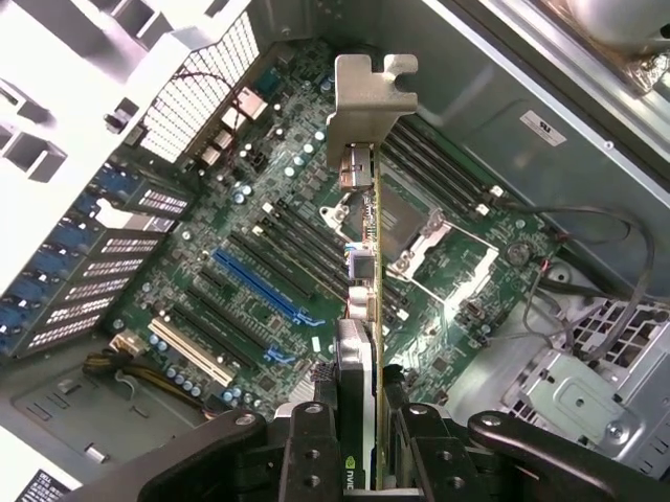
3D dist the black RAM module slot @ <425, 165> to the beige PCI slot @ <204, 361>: 258 millimeters
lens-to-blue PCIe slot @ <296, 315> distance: 356 millimeters
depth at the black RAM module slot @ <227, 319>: 363 millimeters
